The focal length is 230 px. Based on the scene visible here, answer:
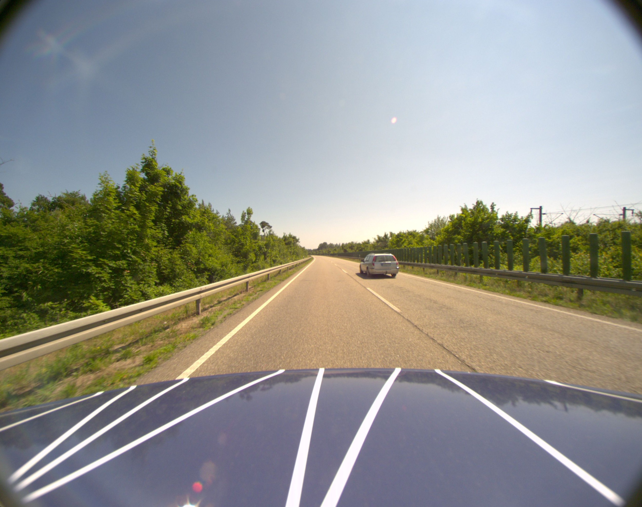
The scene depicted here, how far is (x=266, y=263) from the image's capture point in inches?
1148

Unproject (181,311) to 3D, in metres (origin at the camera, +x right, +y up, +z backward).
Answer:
(-3.22, -1.26, -5.14)

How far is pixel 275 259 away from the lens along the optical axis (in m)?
31.3

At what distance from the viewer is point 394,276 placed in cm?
1050

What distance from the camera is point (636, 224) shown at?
17.7 metres

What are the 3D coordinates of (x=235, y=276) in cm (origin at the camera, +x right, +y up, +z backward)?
(-620, -145, -1613)

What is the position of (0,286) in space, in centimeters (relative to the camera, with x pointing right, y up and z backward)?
(-1931, -184, -1354)

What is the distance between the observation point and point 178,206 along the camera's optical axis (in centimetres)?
1309

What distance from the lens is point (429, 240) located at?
108 ft

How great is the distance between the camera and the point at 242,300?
8602 millimetres

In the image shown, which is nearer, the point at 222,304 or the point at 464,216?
the point at 222,304

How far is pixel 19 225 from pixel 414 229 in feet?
194

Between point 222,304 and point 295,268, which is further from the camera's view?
point 295,268

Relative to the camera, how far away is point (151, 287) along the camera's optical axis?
844 centimetres

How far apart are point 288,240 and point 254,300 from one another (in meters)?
41.1

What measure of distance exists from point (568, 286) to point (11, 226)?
119 feet

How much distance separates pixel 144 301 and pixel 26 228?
2329 centimetres

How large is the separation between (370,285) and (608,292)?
291 inches

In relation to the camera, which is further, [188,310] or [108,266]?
[108,266]

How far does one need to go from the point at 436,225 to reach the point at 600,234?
23852mm

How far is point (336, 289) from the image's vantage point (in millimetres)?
10351

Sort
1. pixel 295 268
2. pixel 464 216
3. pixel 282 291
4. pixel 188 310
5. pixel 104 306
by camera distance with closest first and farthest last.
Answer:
pixel 188 310 → pixel 104 306 → pixel 282 291 → pixel 464 216 → pixel 295 268

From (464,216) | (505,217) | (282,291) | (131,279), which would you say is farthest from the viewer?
(464,216)
